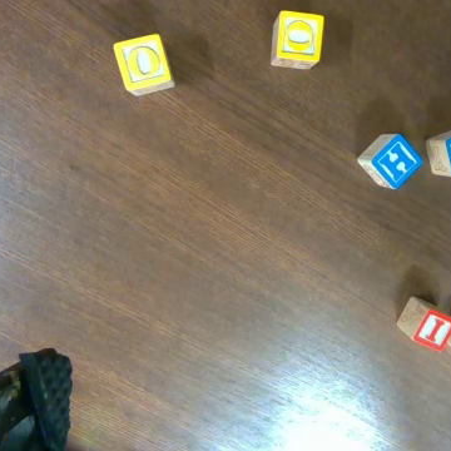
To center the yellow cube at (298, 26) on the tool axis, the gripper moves 20 mm right and 73 mm up.
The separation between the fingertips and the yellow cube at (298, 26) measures 243 mm.
